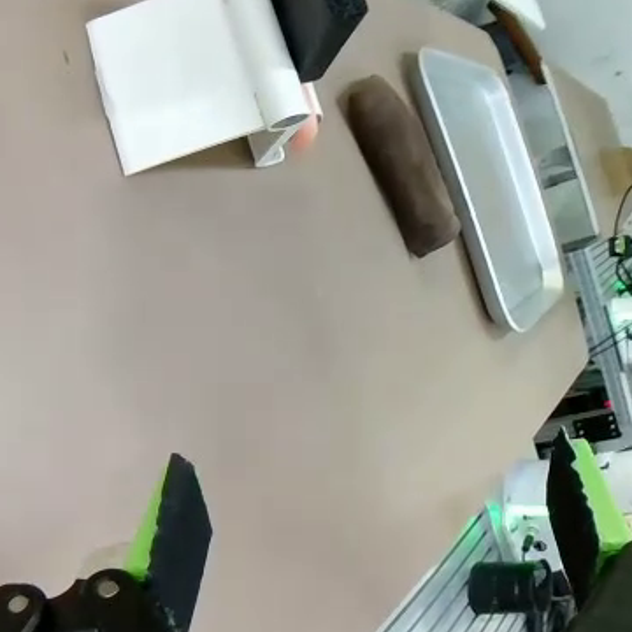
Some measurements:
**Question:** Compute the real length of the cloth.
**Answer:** 0.183 m

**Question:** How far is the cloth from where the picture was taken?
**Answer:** 0.584 m

